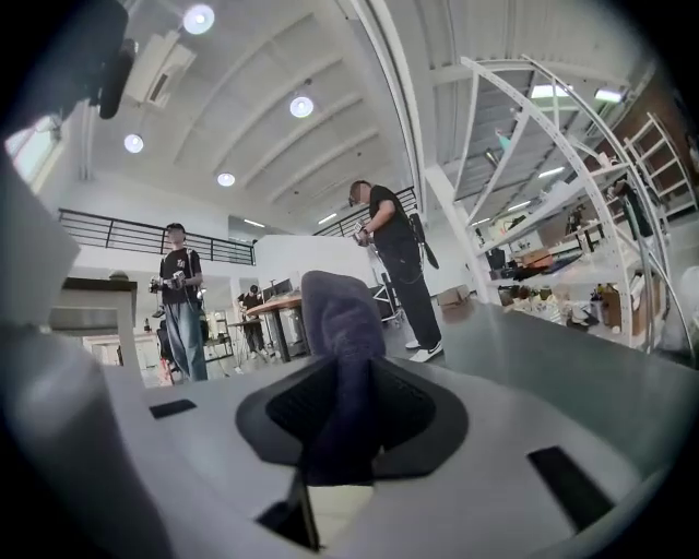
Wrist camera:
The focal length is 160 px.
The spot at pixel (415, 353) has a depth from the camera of 1.32 meters.
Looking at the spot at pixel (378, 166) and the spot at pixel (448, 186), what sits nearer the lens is the spot at pixel (448, 186).
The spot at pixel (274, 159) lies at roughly 4.69 meters from the camera.
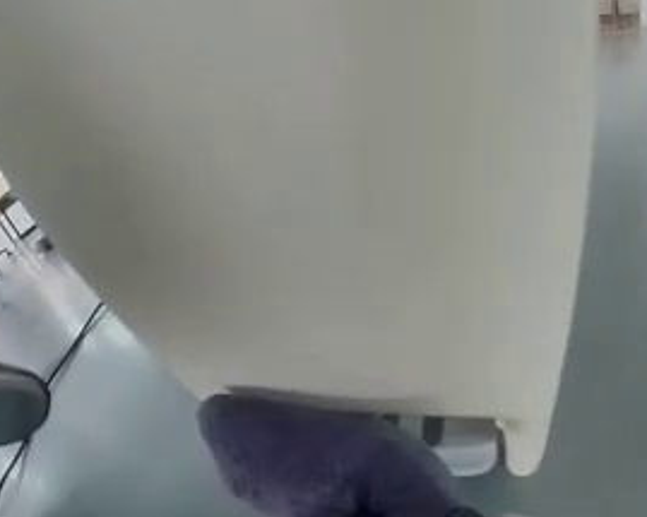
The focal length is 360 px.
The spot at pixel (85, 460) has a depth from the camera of 0.33 meters.
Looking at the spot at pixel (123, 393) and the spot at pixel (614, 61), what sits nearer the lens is the spot at pixel (123, 393).
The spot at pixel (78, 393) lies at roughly 0.45 meters from the camera.
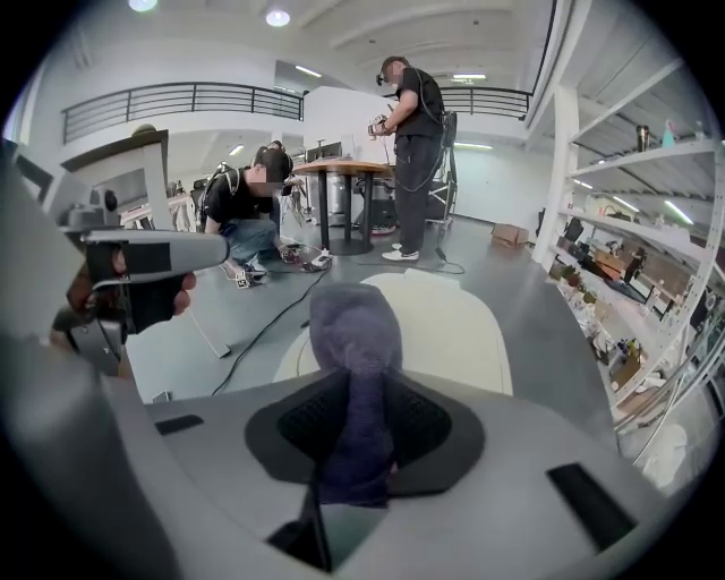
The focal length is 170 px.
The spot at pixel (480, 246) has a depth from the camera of 2.00 meters.
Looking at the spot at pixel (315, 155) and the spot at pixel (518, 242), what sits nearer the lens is the spot at pixel (518, 242).
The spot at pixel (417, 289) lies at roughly 0.25 meters from the camera.
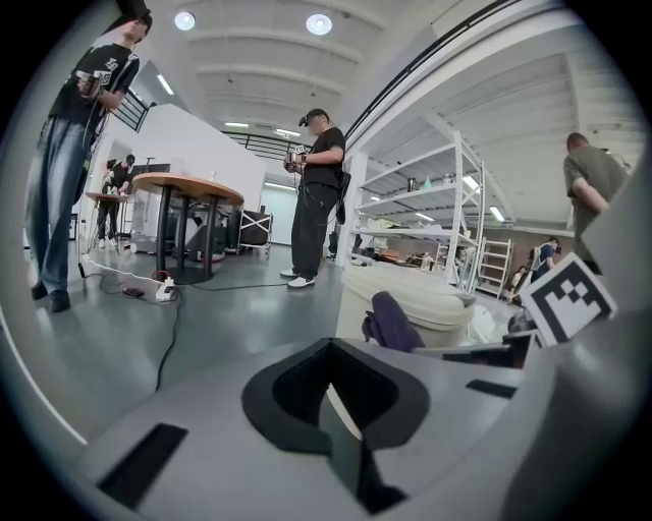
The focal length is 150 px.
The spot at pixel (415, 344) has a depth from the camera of 0.15 meters.
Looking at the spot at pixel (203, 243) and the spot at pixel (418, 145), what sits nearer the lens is the spot at pixel (203, 243).
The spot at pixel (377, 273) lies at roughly 0.30 meters from the camera.
